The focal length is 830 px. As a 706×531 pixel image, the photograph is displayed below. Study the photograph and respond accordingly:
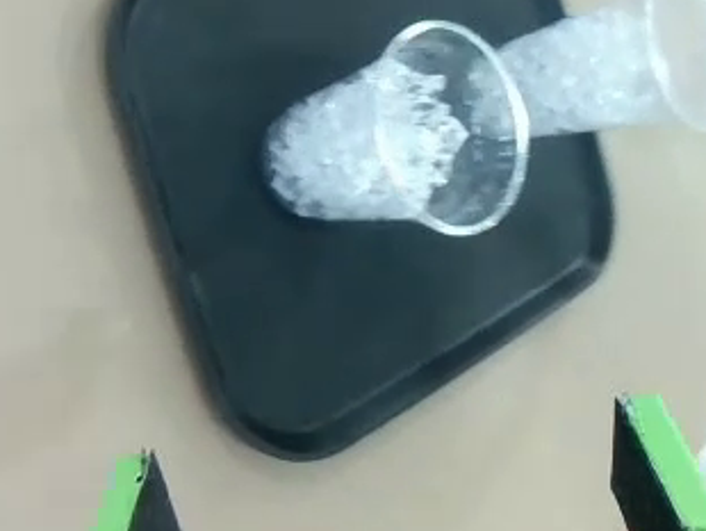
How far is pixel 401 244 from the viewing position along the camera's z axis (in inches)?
18.32

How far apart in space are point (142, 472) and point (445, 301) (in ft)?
1.208

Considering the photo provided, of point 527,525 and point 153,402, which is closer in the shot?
point 153,402

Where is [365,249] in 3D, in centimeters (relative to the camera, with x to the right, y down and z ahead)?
(0.7, -0.8, 44.9)

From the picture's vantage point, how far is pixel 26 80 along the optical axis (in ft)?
1.103

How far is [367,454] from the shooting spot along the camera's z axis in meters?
0.447

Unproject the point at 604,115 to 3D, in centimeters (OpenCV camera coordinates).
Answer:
(13.6, -8.0, 42.6)

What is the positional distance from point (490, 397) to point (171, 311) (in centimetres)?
22.3

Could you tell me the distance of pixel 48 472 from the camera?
0.336 metres

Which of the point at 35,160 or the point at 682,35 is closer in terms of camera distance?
the point at 35,160

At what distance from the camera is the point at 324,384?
0.427 meters

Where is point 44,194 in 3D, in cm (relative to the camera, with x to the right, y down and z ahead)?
(-13.4, -2.9, 34.0)

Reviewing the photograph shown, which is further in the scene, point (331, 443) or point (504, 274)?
point (504, 274)

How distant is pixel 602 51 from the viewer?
401mm

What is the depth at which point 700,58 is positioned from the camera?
42.9cm

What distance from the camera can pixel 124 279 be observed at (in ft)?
1.193

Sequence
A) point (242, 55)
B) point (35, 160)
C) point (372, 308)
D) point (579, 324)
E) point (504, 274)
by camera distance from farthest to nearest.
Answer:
point (579, 324) → point (504, 274) → point (372, 308) → point (242, 55) → point (35, 160)

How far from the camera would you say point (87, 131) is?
0.354 m

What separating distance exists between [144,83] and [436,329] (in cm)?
21.9

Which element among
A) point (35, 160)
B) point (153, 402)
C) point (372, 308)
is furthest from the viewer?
point (372, 308)

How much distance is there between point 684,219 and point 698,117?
0.914 ft

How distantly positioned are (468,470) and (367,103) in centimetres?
25.9

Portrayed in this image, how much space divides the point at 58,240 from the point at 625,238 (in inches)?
16.90
